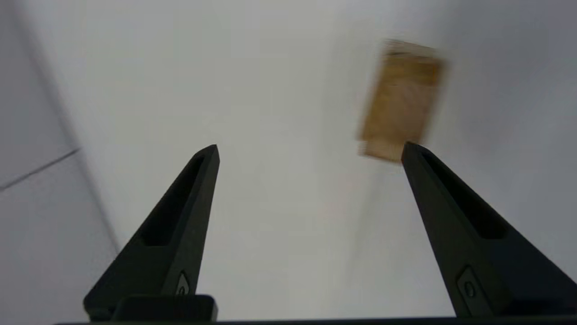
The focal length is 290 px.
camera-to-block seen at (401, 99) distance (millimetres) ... 156
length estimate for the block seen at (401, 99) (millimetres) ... 71
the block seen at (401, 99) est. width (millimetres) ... 34
